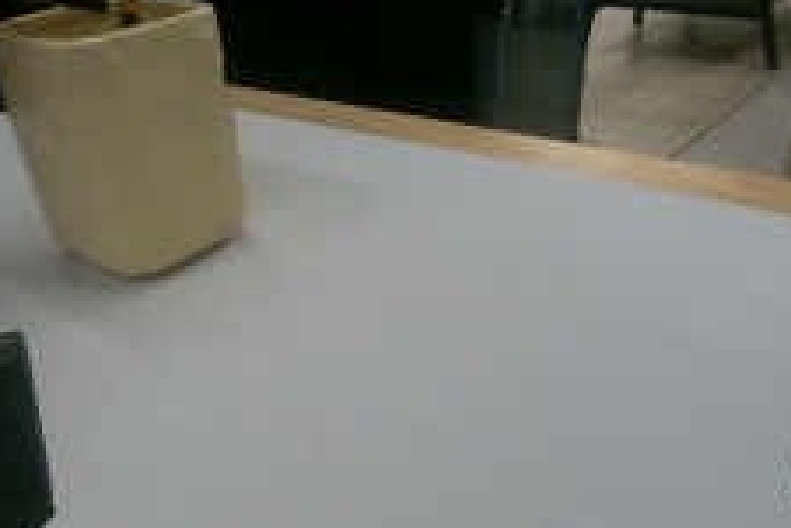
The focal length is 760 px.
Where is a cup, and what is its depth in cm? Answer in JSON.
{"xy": [113, 89], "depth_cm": 31.1}
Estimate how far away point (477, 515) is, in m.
0.231
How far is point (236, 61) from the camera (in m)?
1.457
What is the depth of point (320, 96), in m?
1.512
